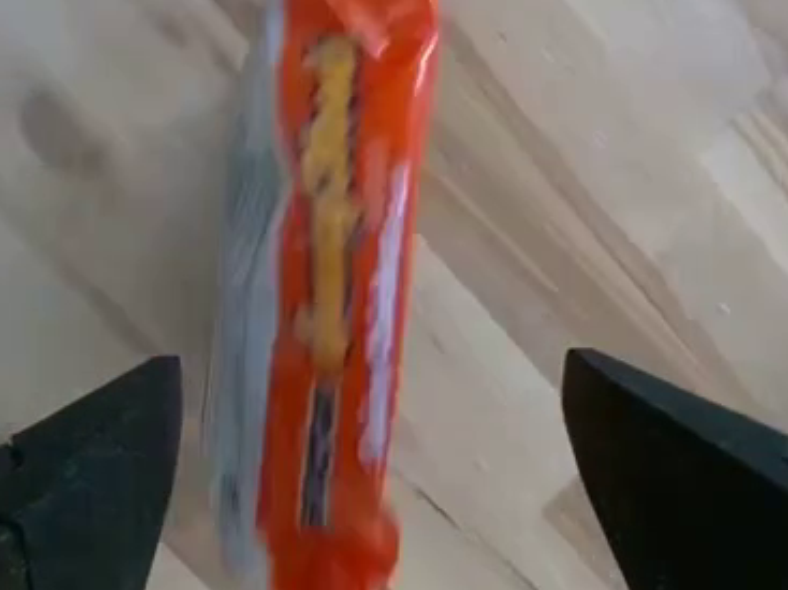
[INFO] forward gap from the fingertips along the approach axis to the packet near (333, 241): 1.9 cm
